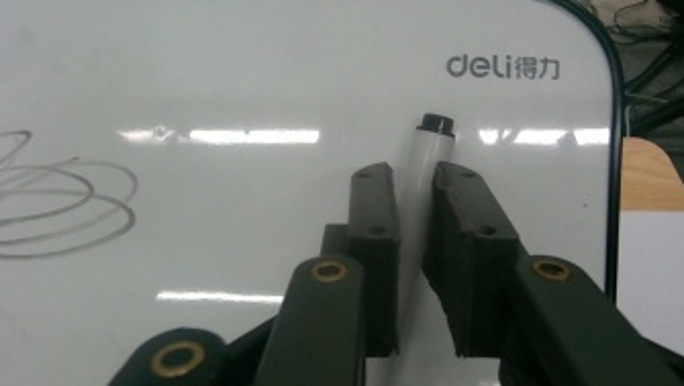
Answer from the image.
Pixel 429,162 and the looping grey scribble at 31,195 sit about 11.1 cm from each other.
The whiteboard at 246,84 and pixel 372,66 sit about 3.5 cm from each other.
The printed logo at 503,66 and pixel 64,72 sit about 12.0 cm from each other.
